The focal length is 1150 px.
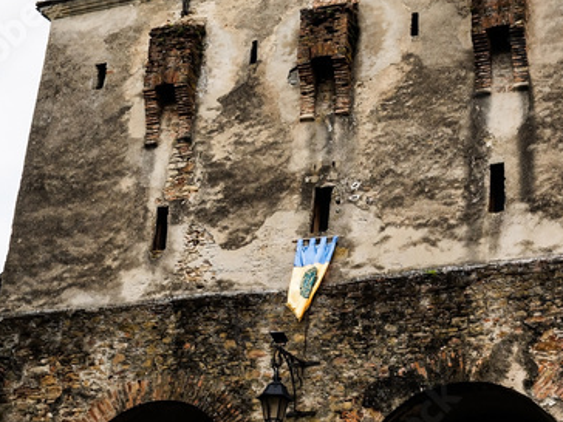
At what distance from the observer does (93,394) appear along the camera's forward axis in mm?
14598

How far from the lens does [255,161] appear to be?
1538 cm

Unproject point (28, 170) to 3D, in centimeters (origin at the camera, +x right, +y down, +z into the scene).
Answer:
(-354, -55, 1699)

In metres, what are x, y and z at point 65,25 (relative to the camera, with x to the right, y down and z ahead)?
(-3.18, -2.77, 18.00)

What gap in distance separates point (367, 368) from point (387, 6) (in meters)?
5.24

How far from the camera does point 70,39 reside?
17832 mm

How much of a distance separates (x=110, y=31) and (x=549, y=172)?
7249 mm

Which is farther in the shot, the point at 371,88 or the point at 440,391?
the point at 371,88

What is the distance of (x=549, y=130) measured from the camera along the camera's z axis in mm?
13864

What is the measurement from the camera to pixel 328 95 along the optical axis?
608 inches

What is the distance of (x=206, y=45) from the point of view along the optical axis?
1666 cm

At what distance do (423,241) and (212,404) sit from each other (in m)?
3.19

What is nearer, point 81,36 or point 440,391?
point 440,391

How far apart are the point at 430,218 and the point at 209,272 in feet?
9.73

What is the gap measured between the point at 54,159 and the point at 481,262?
261 inches

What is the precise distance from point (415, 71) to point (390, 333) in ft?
12.2

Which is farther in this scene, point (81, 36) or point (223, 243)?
point (81, 36)

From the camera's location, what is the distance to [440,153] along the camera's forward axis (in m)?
14.3

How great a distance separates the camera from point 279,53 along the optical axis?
1602 centimetres

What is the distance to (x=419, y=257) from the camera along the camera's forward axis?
13759 millimetres

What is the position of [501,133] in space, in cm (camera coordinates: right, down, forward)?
(274, -97, 1412)
